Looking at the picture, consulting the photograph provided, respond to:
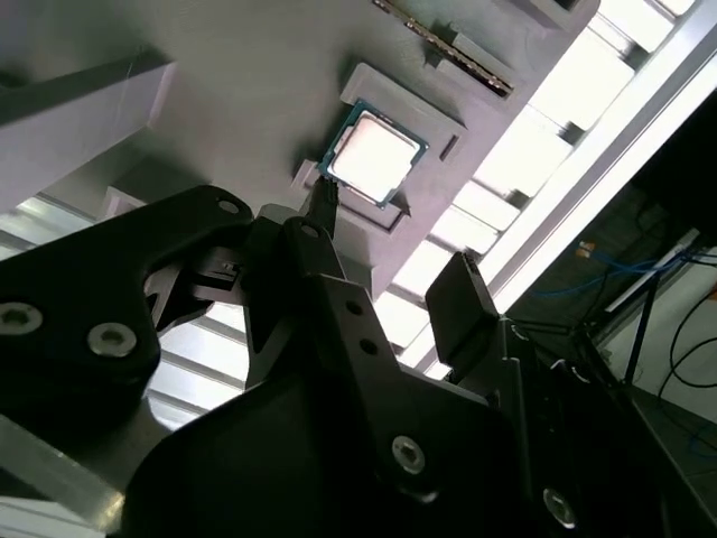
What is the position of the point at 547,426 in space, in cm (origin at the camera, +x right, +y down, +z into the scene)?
(3.6, 3.0, 8.4)

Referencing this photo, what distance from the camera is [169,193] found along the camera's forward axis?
0.202 m

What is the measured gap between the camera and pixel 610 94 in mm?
205

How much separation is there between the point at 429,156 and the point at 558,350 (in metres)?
1.298

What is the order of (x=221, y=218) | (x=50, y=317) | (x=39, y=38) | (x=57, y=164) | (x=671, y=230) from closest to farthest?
1. (x=50, y=317)
2. (x=221, y=218)
3. (x=57, y=164)
4. (x=39, y=38)
5. (x=671, y=230)

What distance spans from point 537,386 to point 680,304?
1341mm

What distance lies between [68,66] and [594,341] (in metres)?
1.367

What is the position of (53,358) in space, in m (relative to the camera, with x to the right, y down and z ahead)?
(-0.040, 0.012, 0.058)

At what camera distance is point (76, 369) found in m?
0.059

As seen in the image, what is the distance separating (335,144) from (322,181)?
2.18 inches

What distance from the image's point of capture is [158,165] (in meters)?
0.213

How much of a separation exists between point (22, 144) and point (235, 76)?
0.102 meters

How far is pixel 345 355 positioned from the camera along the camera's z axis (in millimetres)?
76

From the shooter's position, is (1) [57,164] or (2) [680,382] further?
(2) [680,382]

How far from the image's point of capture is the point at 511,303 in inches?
10.50

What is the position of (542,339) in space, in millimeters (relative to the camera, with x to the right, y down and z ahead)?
(556, 217, 1324)

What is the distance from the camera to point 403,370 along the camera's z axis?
3.46 inches

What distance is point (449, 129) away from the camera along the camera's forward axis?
0.636 feet

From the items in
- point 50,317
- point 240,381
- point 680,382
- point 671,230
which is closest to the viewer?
point 50,317

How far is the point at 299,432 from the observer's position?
0.224ft

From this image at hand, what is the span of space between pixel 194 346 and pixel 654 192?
1.174 metres

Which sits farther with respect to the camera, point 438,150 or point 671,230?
point 671,230

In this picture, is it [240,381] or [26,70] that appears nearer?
[26,70]
